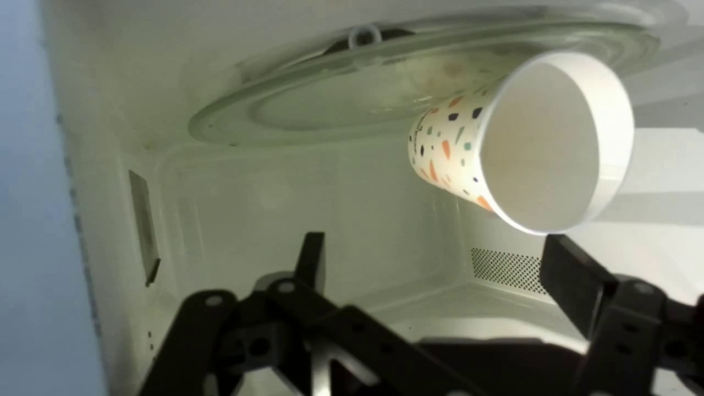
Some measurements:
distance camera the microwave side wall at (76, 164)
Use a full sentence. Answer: The microwave side wall at (76, 164) lies at roughly 8.2cm from the camera.
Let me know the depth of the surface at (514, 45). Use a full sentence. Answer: Relative to the camera, the surface at (514, 45) sits at a depth of 17.9cm.
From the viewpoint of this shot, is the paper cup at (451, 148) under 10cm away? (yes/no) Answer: no
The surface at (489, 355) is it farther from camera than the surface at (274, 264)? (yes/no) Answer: no
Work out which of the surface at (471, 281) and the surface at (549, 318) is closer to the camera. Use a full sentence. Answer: In the depth comparison of the surface at (471, 281) and the surface at (549, 318), the closer one is the surface at (549, 318).
